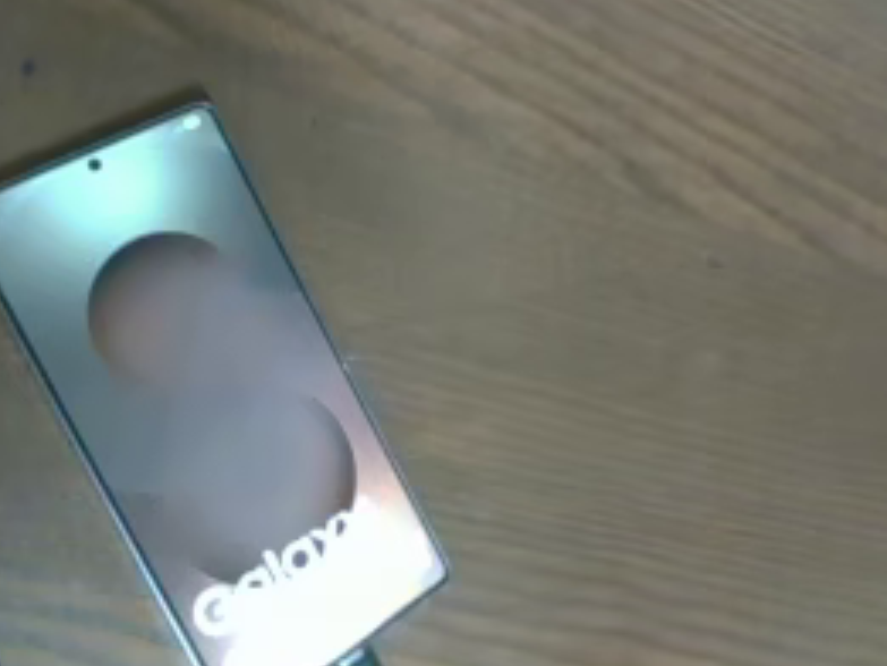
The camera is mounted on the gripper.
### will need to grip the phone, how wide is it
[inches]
2.9 inches

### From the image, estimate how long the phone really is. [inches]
6.3 inches

